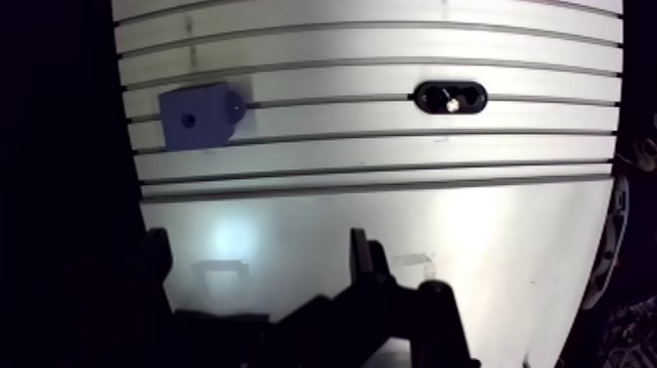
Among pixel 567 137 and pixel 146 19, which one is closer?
pixel 146 19

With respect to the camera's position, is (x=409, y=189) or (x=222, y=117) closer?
(x=222, y=117)

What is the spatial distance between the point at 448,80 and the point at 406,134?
9.7cm

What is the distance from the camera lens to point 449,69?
470 mm

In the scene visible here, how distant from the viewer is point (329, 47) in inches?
18.31

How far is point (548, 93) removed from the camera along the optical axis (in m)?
0.475

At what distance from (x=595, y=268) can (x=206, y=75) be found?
76.2cm

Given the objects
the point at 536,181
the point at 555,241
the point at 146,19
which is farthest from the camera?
the point at 555,241

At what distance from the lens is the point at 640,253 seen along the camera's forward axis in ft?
5.652

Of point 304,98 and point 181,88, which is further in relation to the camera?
point 304,98

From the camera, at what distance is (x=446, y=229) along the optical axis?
54.9 centimetres

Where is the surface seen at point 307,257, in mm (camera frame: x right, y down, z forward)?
(-26, 98, 572)

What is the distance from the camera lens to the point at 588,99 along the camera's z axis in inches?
18.84

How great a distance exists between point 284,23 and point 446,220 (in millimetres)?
364

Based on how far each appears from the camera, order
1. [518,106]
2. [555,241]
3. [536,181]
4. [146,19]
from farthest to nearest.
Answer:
[555,241] > [536,181] > [518,106] > [146,19]

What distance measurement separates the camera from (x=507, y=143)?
0.507 metres

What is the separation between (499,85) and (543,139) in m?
0.116

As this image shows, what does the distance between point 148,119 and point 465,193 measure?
1.592 feet

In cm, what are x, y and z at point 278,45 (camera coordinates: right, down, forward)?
(-6.1, -19.6, 46.5)

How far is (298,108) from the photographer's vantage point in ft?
1.630

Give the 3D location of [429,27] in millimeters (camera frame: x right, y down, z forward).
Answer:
(141, -223, 453)

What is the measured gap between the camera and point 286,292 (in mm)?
600

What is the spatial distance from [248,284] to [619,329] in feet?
7.939
